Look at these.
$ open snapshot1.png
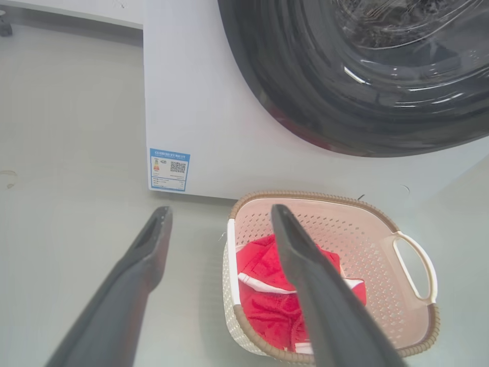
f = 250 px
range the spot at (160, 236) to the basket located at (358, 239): 45 cm
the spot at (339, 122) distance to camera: 34 cm
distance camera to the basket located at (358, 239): 46 cm
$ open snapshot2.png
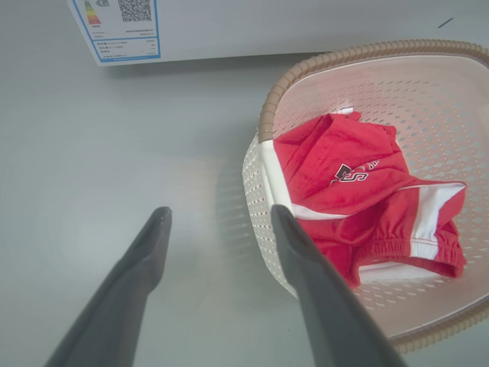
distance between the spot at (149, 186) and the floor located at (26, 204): 14 cm
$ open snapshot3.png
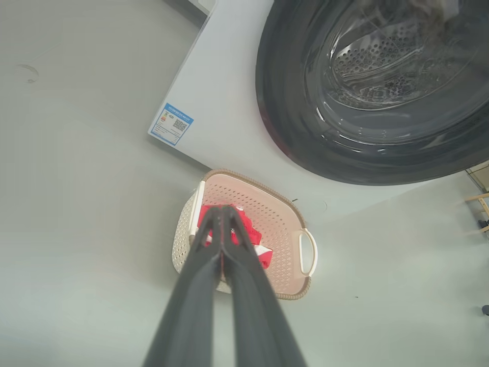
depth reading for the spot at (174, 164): 65 cm
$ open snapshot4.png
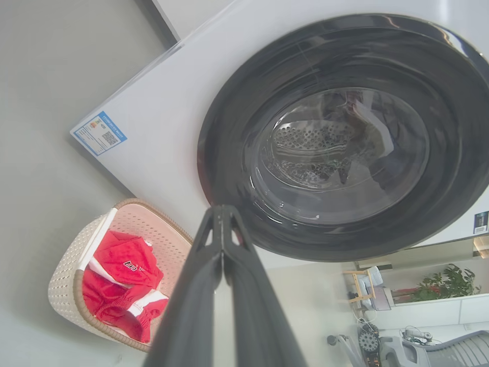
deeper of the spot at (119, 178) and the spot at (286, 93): The spot at (119, 178)
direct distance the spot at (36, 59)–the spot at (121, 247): 46 cm
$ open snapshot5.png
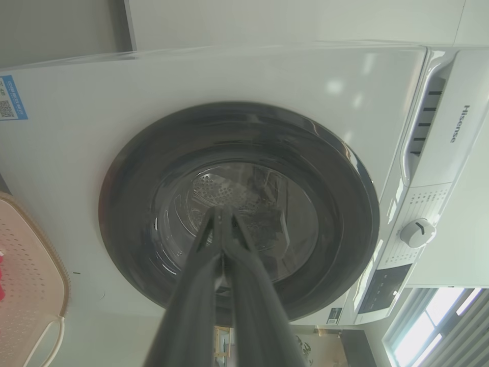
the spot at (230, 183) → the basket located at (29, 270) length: 41 cm
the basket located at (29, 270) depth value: 43 cm
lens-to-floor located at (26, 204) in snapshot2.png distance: 26 cm
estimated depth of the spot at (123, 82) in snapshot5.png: 35 cm
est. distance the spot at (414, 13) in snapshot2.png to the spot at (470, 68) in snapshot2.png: 10 cm
